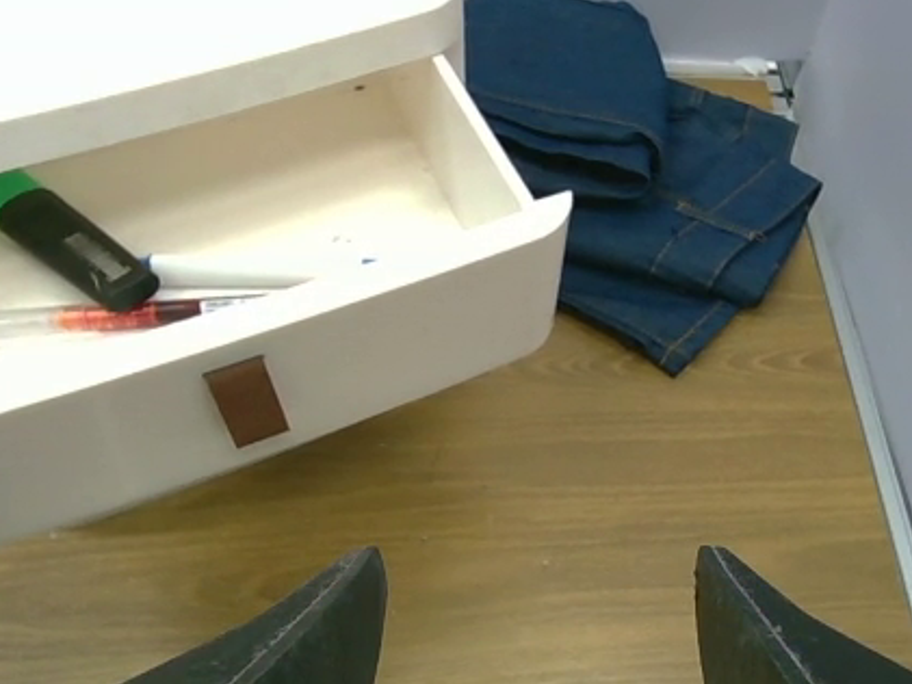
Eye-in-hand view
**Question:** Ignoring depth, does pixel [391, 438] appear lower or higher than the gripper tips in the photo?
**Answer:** Higher

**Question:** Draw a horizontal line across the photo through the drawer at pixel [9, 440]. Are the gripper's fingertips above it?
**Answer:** No

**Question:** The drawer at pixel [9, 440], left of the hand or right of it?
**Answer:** Left

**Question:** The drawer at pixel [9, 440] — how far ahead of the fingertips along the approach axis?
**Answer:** 3.7 inches

